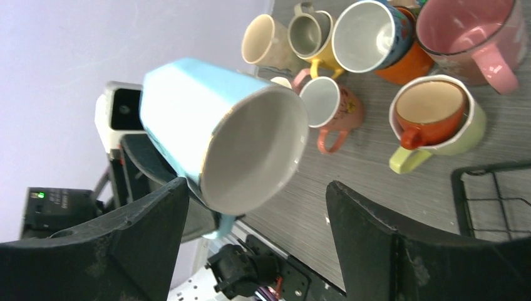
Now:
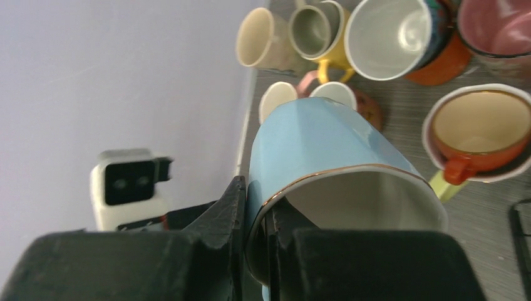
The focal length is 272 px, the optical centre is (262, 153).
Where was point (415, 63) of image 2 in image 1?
[383, 59]
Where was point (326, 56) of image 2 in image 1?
[317, 56]
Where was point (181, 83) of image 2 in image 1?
hidden
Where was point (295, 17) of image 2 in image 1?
[293, 23]
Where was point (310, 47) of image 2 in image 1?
[304, 49]
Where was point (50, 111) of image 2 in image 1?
[71, 94]
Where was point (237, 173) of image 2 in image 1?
hidden
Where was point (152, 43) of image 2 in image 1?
[165, 41]
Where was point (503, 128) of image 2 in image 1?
[444, 107]
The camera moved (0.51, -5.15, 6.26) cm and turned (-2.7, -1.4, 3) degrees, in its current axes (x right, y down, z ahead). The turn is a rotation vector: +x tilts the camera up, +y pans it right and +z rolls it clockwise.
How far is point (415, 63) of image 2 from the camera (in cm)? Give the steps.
In image 1: (383, 59)
Lens distortion: small
With the camera's turn undone = (383, 59) rotated by (2.7, 1.4, -3) degrees = (388, 37)
Parallax in x = 388 - 415 = -27 px
Pixels from centre = 388 - 262 = 126 px
Depth = (focal length × move right - pixels from centre × move ahead) / parallax = (272 × 0.51 - 126 × 6.26) / (-27) = (138.72 - 788.76) / (-27) = -650.04 / (-27) = 24.1 cm
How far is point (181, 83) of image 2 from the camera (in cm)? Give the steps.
In image 1: hidden, so can't triangulate
Estimated depth ≈ 63.0 cm
